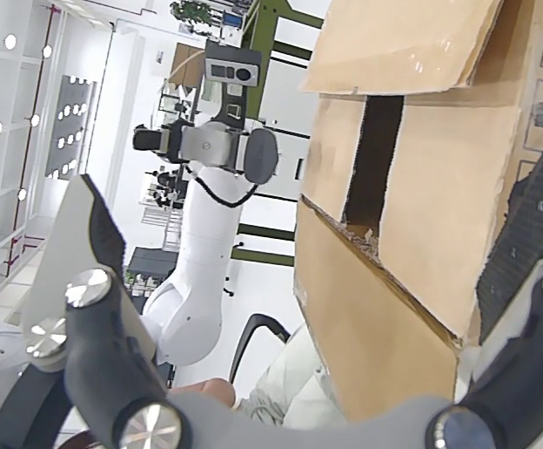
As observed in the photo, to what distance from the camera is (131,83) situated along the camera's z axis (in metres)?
6.567

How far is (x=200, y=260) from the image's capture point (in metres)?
0.662

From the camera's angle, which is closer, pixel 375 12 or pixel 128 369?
pixel 128 369

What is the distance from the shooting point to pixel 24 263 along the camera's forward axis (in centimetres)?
721.2

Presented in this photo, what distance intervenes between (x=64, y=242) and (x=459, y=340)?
180mm

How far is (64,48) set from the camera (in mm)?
6679

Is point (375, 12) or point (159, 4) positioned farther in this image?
point (159, 4)

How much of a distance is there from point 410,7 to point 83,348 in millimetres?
267

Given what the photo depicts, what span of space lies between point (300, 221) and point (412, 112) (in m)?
0.234

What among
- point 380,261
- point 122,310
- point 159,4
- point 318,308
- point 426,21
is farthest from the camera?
point 159,4

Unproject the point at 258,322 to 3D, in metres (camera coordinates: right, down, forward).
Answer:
(-0.040, 0.266, 1.223)

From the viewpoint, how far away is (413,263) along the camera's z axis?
0.250 metres

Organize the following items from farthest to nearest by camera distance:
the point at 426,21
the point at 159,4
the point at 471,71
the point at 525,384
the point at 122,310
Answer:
the point at 159,4, the point at 426,21, the point at 471,71, the point at 122,310, the point at 525,384

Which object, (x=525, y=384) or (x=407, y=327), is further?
(x=407, y=327)

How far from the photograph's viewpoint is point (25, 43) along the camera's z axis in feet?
21.221

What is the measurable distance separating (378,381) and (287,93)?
2034 millimetres

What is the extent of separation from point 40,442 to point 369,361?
0.249 m

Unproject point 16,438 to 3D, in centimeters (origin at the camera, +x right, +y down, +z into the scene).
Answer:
(-4.1, 3.4, 7.5)

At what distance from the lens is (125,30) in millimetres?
6544

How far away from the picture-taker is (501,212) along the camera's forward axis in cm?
18.2

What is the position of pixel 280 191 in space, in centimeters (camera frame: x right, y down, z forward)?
(3.3, -17.8, 226.3)

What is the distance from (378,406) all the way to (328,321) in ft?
0.334

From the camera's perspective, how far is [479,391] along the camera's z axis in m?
0.066
